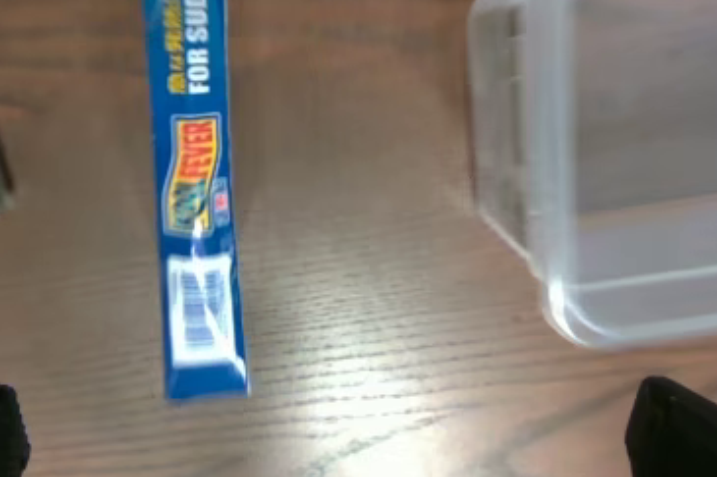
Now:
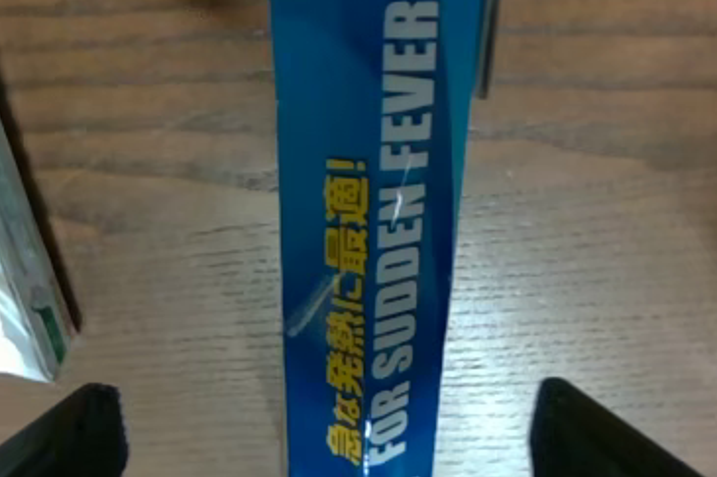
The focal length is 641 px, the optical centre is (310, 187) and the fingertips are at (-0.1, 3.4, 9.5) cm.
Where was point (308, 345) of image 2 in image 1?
[155, 32]
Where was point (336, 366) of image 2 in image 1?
[169, 38]
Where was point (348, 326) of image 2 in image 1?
[173, 13]
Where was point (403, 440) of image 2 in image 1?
[208, 84]
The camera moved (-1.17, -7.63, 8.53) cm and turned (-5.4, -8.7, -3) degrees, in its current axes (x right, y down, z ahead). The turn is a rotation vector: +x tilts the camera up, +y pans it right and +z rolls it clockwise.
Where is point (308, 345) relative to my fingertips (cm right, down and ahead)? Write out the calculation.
Same point in image 1: (155, 32)
Lens distortion: small
Without the rotation = (155, 32) rotated by (5.4, 8.7, 3) degrees = (262, -35)
Disparity in y = -35 - 345 = -380 px
Pixels from centre = -35 - 187 = -222 px
Depth = (focal length × move down - pixels from centre × move ahead) / disparity = (641 × (-7.63) - (-222) × 8.53) / (-380) = (-4890.83 - (-1893.66)) / (-380) = -2997.17 / (-380) = 7.9 cm
Right of the camera = (x - centre x) × depth / focal length = (308 - 310) × 7.9 / 641 = 0.0 cm
Down from the camera = (y - centre y) × depth / focal length = (345 - 187) × 7.9 / 641 = 1.9 cm
From the fingertips = (right, down, depth) - fingertips = (0.0, 1.9, 7.9) - (-0.1, 3.4, 9.5) = (0.1, -1.5, -1.6) cm
Would the fingertips close on that exact spot? no
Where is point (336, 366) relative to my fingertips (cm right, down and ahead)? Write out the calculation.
Same point in image 1: (169, 38)
Lens distortion: small
Without the rotation = (169, 38) rotated by (5.4, 8.7, 3) degrees = (276, -28)
Disparity in y = -28 - 366 = -394 px
Pixels from centre = -28 - 187 = -215 px
Depth = (focal length × move down - pixels from centre × move ahead) / disparity = (641 × (-7.63) - (-215) × 8.53) / (-394) = (-4890.83 - (-1833.95)) / (-394) = -3056.88 / (-394) = 7.8 cm
Right of the camera = (x - centre x) × depth / focal length = (336 - 310) × 7.8 / 641 = 0.3 cm
Down from the camera = (y - centre y) × depth / focal length = (366 - 187) × 7.8 / 641 = 2.2 cm
From the fingertips = (right, down, depth) - fingertips = (0.3, 2.2, 7.8) - (-0.1, 3.4, 9.5) = (0.4, -1.2, -1.7) cm
Would the fingertips close on that exact spot? no
